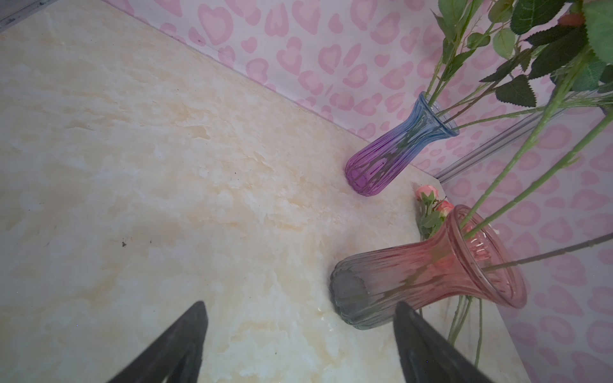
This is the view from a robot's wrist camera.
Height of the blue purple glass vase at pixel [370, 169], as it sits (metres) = 0.21
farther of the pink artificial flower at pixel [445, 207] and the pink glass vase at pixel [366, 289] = pink artificial flower
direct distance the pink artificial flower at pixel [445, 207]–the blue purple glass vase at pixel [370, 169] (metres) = 0.33
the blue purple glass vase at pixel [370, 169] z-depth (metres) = 0.48
